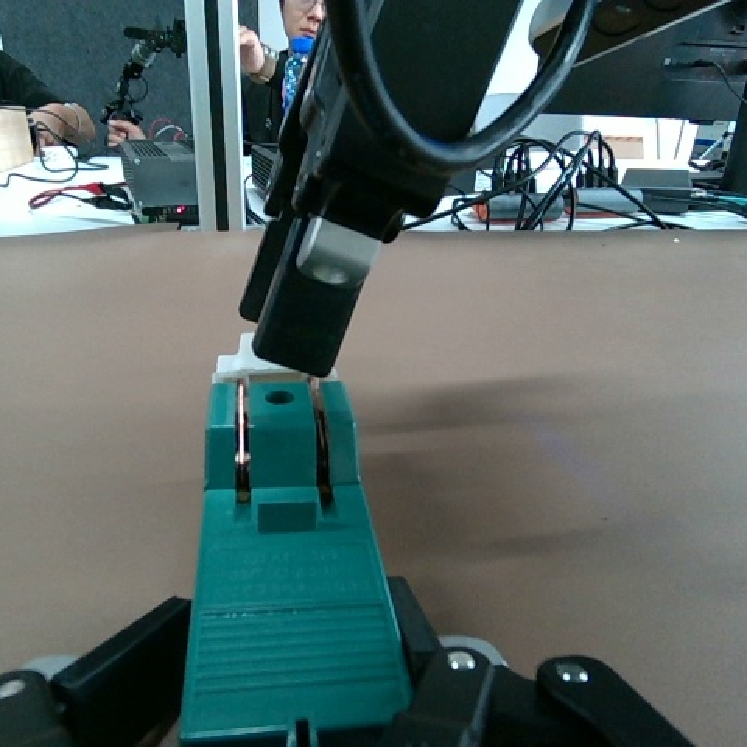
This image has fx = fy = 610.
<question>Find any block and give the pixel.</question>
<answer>x=285, y=561</answer>
